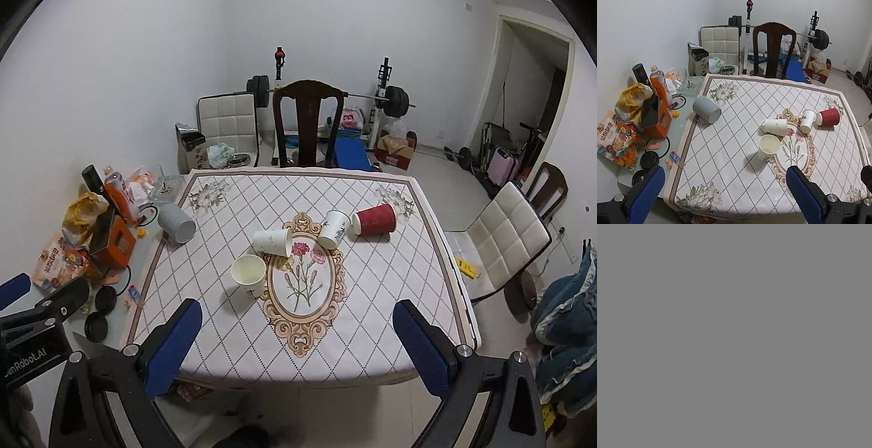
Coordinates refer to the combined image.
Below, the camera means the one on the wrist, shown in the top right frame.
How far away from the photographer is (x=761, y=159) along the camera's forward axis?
1.661 ft

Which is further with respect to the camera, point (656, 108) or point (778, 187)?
point (656, 108)

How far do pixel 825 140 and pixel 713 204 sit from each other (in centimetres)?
53.9

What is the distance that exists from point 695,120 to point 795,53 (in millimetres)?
2003

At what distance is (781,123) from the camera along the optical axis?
55.0cm

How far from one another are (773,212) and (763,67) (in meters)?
2.027

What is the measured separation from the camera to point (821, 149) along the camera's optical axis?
21.35 inches

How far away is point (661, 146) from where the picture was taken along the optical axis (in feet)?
1.788

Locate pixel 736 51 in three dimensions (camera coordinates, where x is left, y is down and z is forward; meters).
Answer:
(-0.023, -0.633, 1.452)

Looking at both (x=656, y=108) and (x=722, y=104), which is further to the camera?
(x=722, y=104)

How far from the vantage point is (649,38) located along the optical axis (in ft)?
2.021

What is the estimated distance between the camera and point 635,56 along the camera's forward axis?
1.773 feet

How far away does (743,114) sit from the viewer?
0.663 meters

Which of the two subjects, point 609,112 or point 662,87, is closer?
point 609,112

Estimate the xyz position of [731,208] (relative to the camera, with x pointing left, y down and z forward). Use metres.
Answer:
(0.005, 0.303, 0.398)

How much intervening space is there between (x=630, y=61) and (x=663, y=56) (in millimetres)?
296

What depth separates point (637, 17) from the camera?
1.557 feet

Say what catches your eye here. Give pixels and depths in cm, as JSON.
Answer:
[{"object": "grey mug", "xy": [706, 112], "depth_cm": 57.9}, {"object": "orange box", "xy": [656, 119], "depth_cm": 47.8}, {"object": "red ribbed cup", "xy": [828, 117], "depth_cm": 58.2}]
